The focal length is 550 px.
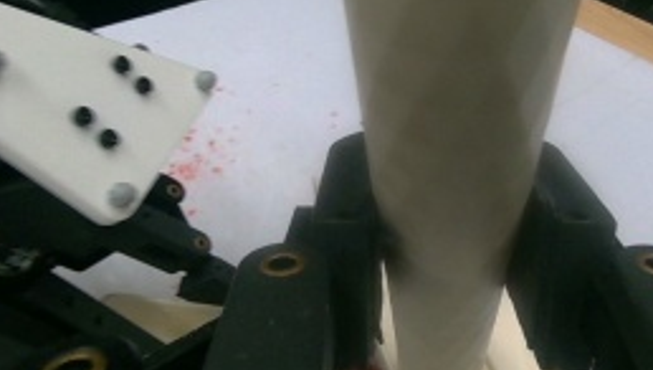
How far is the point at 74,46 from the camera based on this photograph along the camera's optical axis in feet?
0.423

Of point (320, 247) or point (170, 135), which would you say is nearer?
point (320, 247)

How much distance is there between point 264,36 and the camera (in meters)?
0.422

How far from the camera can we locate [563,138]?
1.079 ft

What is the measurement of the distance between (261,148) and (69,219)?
19.2cm

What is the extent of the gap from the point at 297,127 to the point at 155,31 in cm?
16.3

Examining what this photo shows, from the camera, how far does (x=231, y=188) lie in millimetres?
307

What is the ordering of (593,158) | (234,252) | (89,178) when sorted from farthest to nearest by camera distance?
1. (593,158)
2. (234,252)
3. (89,178)

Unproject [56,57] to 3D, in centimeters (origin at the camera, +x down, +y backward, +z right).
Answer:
(-2.8, -12.4, -5.7)

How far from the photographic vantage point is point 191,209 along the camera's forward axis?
0.975ft

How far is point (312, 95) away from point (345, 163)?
27.7cm

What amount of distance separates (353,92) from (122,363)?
317mm

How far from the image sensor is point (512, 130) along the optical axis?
66 millimetres

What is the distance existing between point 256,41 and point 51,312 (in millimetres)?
294

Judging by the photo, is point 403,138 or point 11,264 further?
point 11,264

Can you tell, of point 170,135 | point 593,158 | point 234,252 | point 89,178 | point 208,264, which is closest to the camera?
point 89,178

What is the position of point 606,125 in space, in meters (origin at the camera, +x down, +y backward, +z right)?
(-0.038, -0.335, 0.181)

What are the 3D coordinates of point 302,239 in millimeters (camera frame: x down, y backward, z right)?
(8, -82, -3)

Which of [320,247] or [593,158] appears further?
[593,158]

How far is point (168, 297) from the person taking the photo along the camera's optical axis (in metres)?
0.259

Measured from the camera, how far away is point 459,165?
0.070 m

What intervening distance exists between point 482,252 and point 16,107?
0.304ft

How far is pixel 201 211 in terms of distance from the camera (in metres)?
0.296
